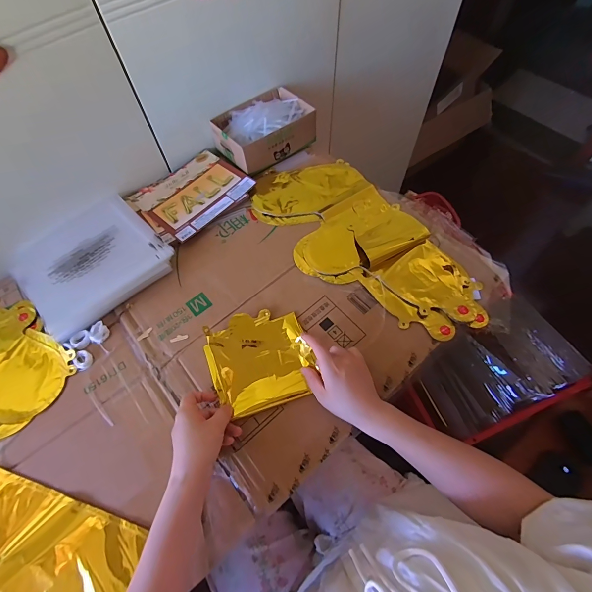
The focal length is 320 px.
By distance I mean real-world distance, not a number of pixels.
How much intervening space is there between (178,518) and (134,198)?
55.7 cm

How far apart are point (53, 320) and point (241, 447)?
350 millimetres

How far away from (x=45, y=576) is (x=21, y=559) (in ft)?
0.121

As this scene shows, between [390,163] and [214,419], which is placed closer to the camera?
[214,419]

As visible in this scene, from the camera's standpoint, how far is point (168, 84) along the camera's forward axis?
596 mm

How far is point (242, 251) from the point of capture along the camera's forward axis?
1.886ft

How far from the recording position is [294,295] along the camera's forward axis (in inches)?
20.72

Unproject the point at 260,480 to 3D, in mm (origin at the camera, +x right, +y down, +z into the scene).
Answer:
(-46, 232, 409)

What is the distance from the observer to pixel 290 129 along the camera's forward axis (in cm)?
64.3

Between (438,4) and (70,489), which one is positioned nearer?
(70,489)

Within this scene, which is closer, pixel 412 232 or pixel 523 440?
pixel 412 232

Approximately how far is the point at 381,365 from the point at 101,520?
408 millimetres

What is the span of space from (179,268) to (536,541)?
549mm

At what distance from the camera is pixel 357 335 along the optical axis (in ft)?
1.632

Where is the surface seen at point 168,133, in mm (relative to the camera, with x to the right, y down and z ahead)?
(-256, -325, 637)

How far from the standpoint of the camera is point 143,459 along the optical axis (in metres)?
0.417

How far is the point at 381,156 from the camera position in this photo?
141.3cm

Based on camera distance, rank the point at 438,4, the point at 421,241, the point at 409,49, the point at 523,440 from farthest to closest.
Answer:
the point at 409,49 > the point at 438,4 > the point at 523,440 > the point at 421,241

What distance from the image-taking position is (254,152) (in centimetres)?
62.3

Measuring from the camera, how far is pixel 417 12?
3.173ft

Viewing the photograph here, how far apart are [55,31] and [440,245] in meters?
0.664

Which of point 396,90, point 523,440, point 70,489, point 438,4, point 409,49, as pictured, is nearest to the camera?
point 70,489

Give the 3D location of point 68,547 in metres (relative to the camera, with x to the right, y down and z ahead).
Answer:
(-0.262, 0.289, 0.366)
